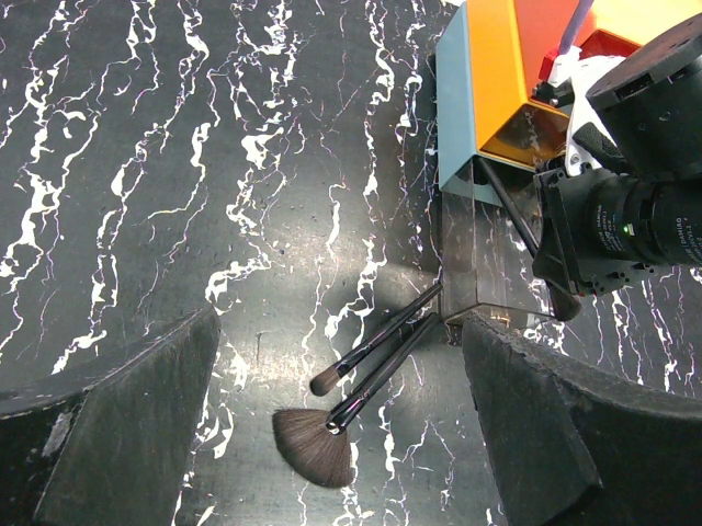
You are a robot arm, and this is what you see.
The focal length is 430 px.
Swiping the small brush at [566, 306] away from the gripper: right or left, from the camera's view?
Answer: right
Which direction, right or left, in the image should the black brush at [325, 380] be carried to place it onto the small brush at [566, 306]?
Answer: right
